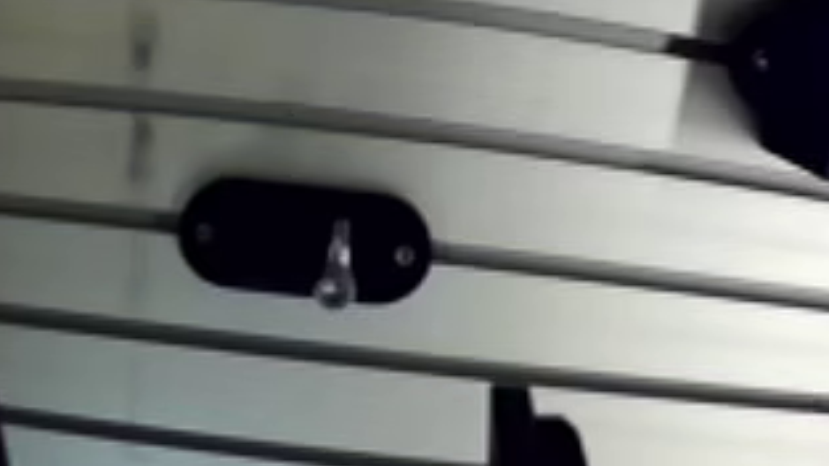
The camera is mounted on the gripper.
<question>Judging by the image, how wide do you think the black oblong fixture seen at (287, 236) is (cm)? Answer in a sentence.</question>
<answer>To grasp the black oblong fixture seen at (287, 236), the gripper must open about 4.5 cm.</answer>
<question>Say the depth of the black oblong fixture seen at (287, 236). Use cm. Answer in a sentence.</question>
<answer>The depth of the black oblong fixture seen at (287, 236) is 40.8 cm.</answer>
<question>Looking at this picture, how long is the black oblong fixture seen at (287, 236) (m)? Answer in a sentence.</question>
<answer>The estimated length of the black oblong fixture seen at (287, 236) is 0.104 m.</answer>
